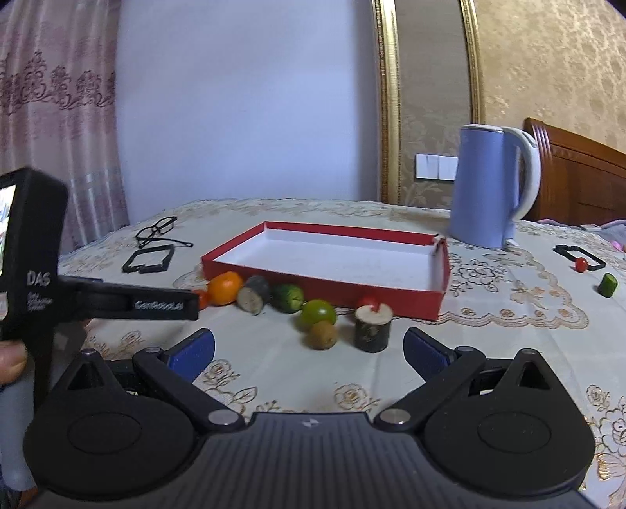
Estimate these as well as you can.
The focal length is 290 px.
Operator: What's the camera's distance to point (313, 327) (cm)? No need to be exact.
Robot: 26 centimeters
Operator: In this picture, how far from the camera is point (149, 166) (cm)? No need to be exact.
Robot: 119 centimeters
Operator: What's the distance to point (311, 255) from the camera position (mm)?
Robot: 469 millimeters
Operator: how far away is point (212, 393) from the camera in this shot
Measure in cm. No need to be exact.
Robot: 21 centimeters
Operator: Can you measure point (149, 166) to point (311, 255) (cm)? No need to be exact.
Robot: 113 centimeters
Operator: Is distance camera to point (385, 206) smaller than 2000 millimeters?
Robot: yes
